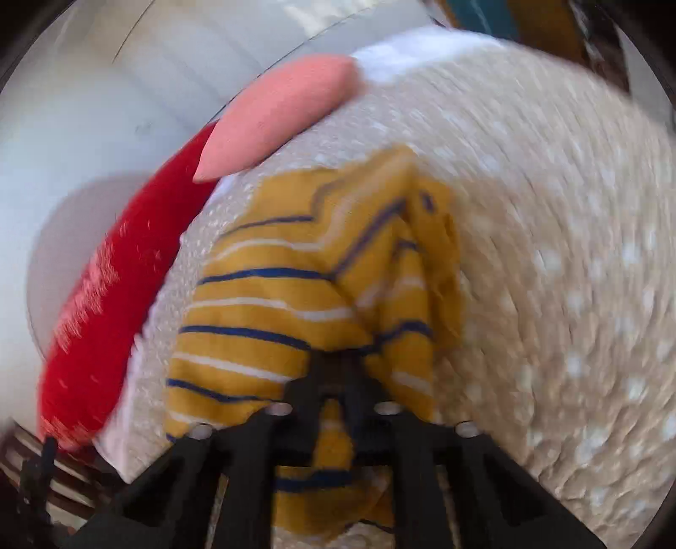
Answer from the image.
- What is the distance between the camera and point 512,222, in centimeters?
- Around 12.6 centimeters.
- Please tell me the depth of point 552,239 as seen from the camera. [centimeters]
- Around 10.5 centimeters.
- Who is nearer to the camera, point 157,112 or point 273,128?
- Point 273,128.
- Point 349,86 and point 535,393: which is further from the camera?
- Point 349,86.
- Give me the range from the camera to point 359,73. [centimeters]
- Around 50.9 centimeters.
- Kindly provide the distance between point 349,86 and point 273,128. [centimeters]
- Around 16.4 centimeters.
